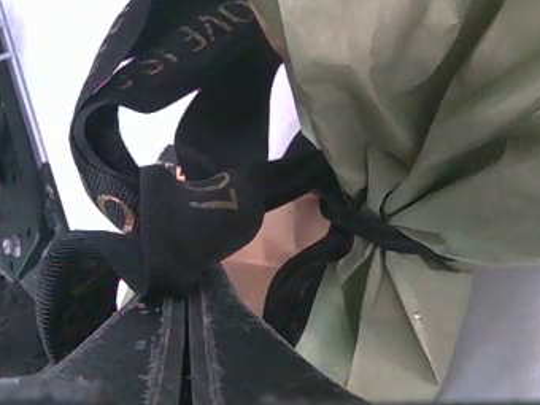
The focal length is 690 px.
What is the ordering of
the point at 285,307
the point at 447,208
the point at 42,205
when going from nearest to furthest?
1. the point at 447,208
2. the point at 285,307
3. the point at 42,205

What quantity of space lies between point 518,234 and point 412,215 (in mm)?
24

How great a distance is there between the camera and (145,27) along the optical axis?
0.15m

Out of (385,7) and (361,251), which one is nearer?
(385,7)

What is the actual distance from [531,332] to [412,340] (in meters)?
0.03

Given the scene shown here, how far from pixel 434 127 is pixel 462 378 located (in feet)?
0.28

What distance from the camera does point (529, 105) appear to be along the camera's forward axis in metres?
0.11

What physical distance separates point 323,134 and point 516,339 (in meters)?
0.07

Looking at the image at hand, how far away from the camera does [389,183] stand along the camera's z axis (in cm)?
14.6

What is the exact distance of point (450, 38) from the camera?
0.12 m

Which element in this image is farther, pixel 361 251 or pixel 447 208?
pixel 361 251

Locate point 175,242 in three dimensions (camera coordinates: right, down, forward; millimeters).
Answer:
(-17, 7, 123)

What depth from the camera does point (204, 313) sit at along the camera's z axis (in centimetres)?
10.1

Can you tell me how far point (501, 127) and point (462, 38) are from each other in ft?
0.06

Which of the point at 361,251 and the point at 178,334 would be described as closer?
the point at 178,334

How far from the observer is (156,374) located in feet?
0.26

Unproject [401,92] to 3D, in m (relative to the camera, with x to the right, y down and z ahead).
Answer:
(0.024, -0.020, 0.129)

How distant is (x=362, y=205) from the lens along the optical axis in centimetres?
15.3

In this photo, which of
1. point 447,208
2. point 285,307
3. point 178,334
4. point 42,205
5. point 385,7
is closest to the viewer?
point 178,334

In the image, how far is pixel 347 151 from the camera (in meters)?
0.15

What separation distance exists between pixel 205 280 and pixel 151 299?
1.3 cm

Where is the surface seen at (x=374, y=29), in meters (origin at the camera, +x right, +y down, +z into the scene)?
(0.017, -0.029, 0.118)

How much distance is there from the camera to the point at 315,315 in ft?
0.55
